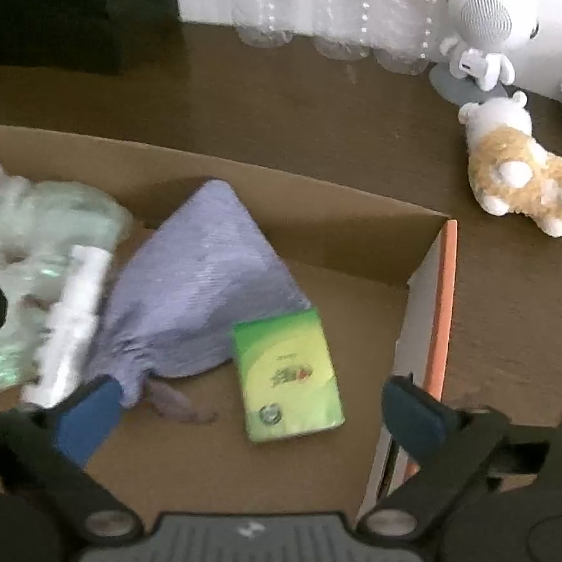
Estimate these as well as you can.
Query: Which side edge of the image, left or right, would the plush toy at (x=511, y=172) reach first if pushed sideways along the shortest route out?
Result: right
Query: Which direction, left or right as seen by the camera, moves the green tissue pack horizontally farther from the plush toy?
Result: left
